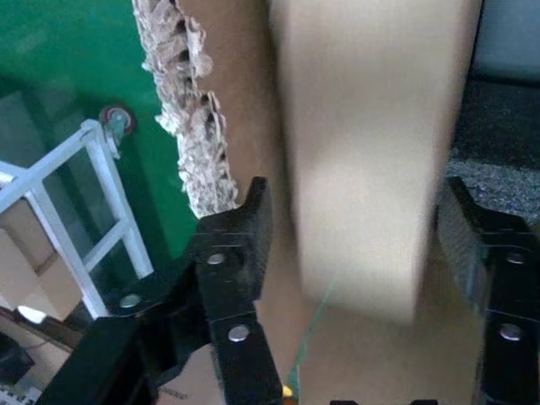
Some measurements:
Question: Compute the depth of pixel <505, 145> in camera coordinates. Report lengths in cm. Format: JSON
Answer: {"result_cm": 27.3}

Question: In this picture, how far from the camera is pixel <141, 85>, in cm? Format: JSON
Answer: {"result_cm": 144.6}

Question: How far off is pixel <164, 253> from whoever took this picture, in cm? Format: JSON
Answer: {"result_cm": 206.2}

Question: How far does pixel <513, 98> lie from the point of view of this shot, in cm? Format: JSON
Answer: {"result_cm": 30.4}

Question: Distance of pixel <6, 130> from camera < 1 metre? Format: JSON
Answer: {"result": false}

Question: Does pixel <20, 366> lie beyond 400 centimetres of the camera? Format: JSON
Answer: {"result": false}

